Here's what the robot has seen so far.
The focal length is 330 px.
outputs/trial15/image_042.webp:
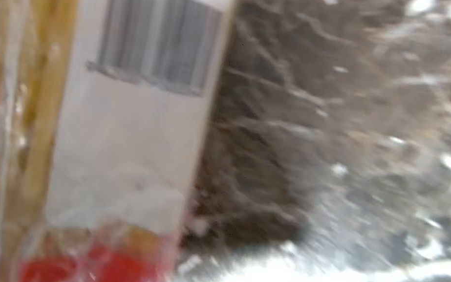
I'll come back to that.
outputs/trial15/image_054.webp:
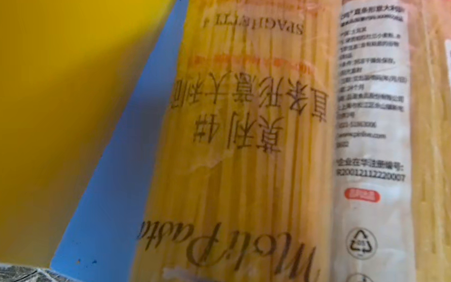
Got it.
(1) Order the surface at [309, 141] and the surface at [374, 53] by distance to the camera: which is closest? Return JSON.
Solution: {"result": "surface at [309, 141]"}
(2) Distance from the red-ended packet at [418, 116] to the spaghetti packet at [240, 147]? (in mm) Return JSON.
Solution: {"result_mm": 76}
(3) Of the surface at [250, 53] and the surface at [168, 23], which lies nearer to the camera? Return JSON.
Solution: {"result": "surface at [250, 53]"}
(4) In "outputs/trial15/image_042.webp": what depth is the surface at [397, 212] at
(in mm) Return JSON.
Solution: {"result_mm": 120}
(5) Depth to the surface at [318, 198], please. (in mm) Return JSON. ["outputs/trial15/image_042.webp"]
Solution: {"result_mm": 115}
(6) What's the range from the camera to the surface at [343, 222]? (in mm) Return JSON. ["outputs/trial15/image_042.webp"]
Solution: {"result_mm": 118}
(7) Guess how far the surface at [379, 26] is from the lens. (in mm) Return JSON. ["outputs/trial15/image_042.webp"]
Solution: {"result_mm": 107}
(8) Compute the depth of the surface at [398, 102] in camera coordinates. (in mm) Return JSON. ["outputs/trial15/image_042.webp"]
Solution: {"result_mm": 112}
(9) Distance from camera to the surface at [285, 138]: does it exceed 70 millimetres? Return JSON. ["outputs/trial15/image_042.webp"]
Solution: {"result": true}
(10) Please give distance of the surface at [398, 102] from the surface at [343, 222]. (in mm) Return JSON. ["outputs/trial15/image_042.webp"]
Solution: {"result_mm": 44}
